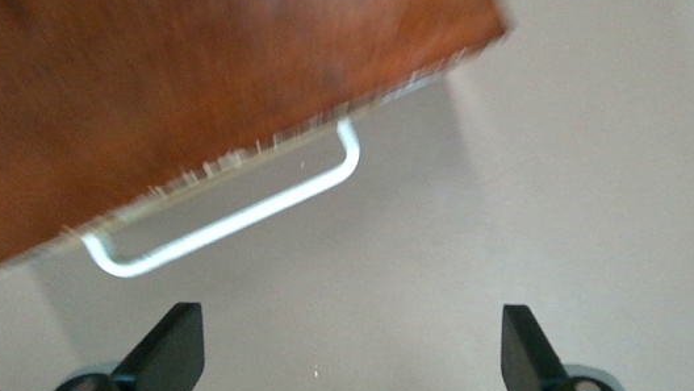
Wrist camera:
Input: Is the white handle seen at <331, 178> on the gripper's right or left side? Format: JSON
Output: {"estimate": "left"}
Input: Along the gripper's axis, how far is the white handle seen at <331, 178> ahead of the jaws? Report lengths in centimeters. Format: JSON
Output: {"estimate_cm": 28.5}
